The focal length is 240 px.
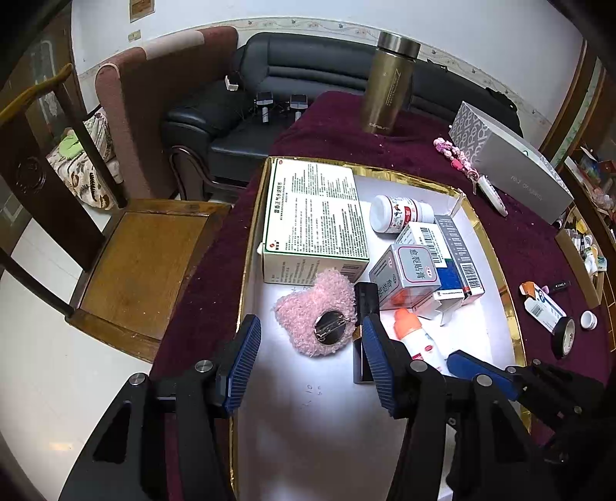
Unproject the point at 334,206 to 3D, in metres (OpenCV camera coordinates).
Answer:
(0.019, -0.040, 0.170)

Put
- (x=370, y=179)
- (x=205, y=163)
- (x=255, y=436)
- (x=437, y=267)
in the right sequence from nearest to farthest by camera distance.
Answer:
(x=255, y=436) < (x=437, y=267) < (x=370, y=179) < (x=205, y=163)

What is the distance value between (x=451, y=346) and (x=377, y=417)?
0.090m

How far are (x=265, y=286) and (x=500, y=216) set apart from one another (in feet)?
1.229

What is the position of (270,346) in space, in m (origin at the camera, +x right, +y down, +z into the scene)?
(-0.027, 0.058, 0.152)

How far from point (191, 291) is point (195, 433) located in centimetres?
14.2

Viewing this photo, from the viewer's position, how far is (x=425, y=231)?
0.611ft

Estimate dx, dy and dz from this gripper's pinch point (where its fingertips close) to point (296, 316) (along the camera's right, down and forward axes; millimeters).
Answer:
(-8, -1, 7)

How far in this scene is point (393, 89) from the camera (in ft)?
0.927

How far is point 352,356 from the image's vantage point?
15.6cm

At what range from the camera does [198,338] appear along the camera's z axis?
150mm

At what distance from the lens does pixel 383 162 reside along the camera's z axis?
0.300 meters

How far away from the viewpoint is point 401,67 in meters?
0.247

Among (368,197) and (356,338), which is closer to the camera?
(356,338)

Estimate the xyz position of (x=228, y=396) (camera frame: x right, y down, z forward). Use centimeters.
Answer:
(-2.7, 4.5, 6.5)

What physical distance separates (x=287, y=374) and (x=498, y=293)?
204 mm

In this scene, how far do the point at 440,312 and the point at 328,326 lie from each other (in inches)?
3.89

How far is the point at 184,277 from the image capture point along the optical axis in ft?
1.526

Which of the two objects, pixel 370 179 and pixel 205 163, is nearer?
pixel 370 179

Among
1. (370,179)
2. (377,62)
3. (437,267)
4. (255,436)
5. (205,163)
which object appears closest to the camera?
(255,436)

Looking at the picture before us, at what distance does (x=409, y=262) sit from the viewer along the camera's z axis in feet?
0.490

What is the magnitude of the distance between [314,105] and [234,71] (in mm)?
1075

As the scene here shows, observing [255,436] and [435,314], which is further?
[435,314]

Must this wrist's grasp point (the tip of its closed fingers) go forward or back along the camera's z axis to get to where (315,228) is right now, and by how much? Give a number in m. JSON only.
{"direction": "forward", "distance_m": 0.025}

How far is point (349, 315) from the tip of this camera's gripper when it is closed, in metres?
0.032

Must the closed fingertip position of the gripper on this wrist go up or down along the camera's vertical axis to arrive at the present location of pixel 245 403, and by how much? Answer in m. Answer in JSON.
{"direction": "down", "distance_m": 0.058}

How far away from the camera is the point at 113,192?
0.490 metres
